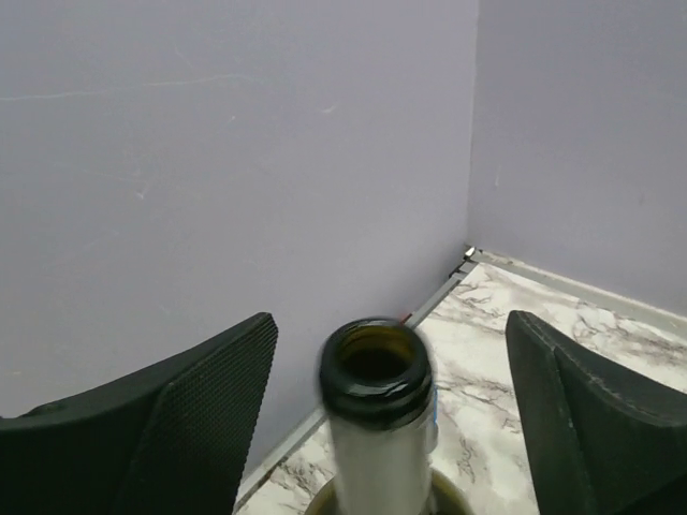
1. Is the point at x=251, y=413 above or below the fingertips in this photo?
below
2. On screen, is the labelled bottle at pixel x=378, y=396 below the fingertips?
yes
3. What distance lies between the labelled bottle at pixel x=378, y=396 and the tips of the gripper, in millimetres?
45
